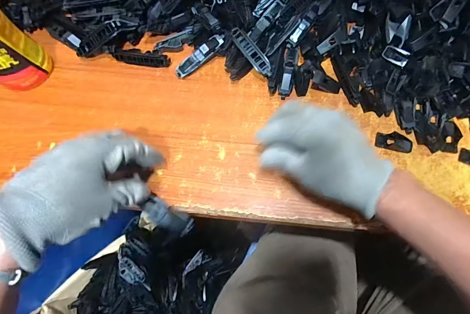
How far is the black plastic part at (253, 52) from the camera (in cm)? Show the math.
Edges: (232, 28), (270, 75)
True size ≈ 8.0 cm
Size in the image = √((270 − 232)² + (75 − 28)²) = 60 px
Focal length ≈ 290 px
Distance from the camera = focal length × true size ÷ size in the image = 290 × 8.0 ÷ 60 = 38.7 cm
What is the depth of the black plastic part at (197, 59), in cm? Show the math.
Edges: (177, 76), (224, 35)
True size ≈ 8.5 cm
Size in the image = √((224 − 177)² + (76 − 35)²) = 62 px
Distance from the camera = focal length × true size ÷ size in the image = 290 × 8.5 ÷ 62 = 39.8 cm
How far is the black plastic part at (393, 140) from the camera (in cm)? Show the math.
Edges: (375, 136), (412, 145)
True size ≈ 4.6 cm
Size in the image = √((412 − 375)² + (145 − 136)²) = 38 px
Distance from the camera = focal length × true size ÷ size in the image = 290 × 4.6 ÷ 38 = 35.1 cm
